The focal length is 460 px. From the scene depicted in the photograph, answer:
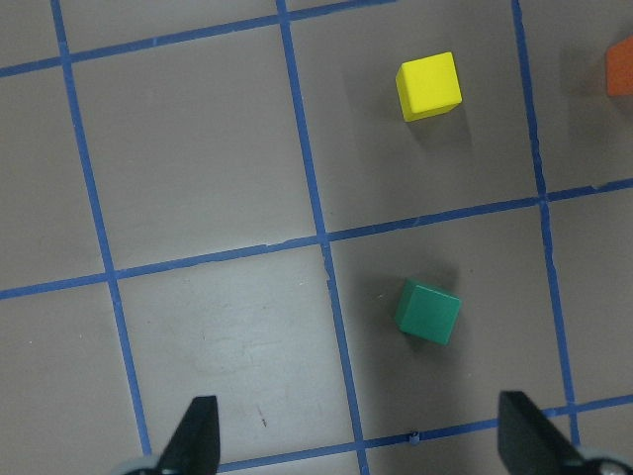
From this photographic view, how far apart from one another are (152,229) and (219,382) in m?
0.187

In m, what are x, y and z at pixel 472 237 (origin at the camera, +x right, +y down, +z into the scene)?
(0.167, -0.003, 0.501)

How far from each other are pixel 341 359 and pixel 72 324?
0.304m

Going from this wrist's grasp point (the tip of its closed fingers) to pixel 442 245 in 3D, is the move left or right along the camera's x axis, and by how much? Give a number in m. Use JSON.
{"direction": "right", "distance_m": 0.123}

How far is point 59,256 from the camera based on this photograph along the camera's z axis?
1.669 feet

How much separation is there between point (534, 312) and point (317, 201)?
26.9 centimetres

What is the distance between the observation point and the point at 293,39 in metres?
0.488

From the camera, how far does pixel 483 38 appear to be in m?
0.486

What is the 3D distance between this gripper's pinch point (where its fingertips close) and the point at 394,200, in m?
0.360

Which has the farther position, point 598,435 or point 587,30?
point 598,435

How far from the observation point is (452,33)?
1.595 ft

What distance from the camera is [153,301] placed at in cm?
51.1

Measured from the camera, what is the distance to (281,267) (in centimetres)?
50.6

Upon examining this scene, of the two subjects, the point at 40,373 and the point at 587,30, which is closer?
the point at 587,30

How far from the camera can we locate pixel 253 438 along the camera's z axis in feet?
1.710

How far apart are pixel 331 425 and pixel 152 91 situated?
1.370ft

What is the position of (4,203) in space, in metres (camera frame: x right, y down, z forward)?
(-0.348, -0.040, 0.505)

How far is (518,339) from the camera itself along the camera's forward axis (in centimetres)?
50.9

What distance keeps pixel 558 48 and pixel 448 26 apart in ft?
0.392

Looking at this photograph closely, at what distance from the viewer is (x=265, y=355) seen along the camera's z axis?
51.4 cm

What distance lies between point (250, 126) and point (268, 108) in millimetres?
27

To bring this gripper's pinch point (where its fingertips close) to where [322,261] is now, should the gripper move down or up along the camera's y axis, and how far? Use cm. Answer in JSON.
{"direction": "up", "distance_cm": 3.3}

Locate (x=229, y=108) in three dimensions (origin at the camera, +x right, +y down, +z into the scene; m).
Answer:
(-0.096, -0.141, 0.494)

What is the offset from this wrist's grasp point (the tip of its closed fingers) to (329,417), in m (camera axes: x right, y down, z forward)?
(0.000, 0.143, 0.358)
